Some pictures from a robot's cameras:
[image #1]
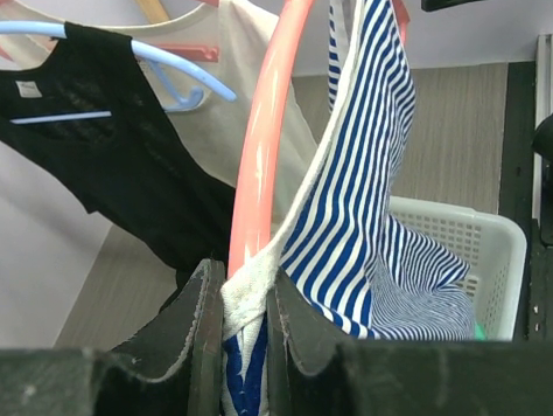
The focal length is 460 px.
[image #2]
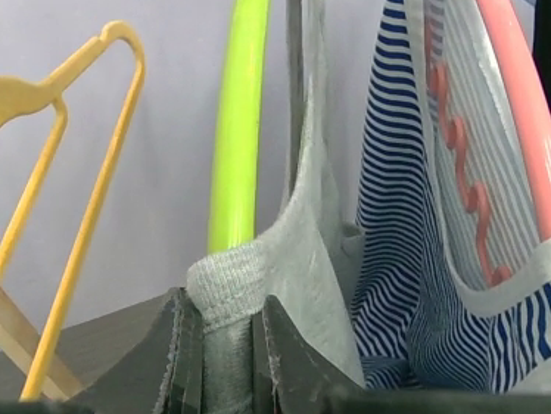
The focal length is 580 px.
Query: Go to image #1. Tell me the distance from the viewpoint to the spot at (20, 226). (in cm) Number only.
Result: 73.8
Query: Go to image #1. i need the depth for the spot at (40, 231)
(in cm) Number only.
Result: 77.2
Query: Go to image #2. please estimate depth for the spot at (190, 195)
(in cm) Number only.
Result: 67.8
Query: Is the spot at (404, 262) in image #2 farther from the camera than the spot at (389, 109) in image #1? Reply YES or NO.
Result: YES.
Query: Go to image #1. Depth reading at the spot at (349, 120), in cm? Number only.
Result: 20.5
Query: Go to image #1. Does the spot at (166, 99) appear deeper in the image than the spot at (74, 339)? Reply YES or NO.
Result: NO.
